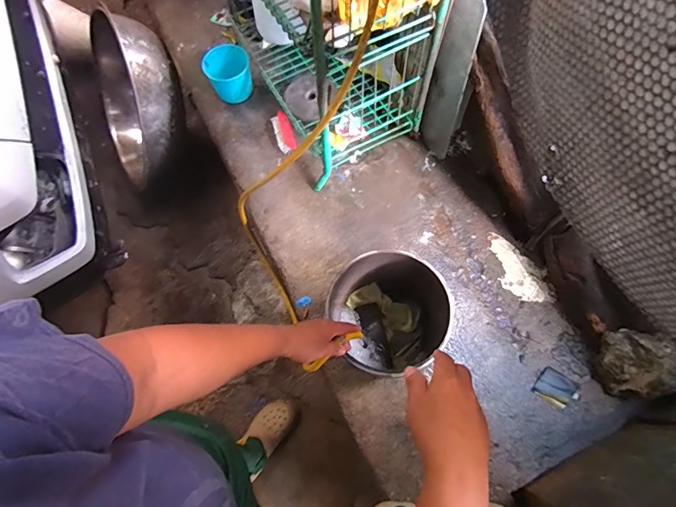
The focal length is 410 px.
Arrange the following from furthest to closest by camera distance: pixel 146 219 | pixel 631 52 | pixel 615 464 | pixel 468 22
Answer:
pixel 146 219
pixel 468 22
pixel 615 464
pixel 631 52

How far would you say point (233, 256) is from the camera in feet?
5.306

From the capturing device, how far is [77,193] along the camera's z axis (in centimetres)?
115.4

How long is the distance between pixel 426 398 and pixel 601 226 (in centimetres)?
30.7

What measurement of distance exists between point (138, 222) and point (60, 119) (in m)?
0.552

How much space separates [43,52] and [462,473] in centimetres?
161.1

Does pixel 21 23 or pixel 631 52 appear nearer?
pixel 631 52

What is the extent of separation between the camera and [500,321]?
3.158 ft

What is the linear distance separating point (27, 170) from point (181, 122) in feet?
2.597

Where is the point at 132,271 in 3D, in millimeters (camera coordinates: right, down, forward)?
(-835, 75, 1655)

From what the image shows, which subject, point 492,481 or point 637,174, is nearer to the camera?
point 637,174

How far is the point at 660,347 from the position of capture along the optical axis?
77.5 cm

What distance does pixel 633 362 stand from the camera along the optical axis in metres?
0.842

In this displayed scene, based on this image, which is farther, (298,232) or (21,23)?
(21,23)

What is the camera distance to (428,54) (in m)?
0.877

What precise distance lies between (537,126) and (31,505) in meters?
0.625

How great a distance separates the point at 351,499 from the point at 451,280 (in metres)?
0.795

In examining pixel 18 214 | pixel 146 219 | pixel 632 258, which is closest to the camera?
pixel 632 258

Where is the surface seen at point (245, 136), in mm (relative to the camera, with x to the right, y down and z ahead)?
(-270, -340, 1181)

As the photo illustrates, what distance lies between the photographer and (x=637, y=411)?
0.856 meters

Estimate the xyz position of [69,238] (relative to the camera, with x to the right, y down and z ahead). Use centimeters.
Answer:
(-73.4, -4.1, 111.2)

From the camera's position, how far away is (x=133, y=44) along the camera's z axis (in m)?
1.312

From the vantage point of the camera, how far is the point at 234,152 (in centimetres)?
117.1
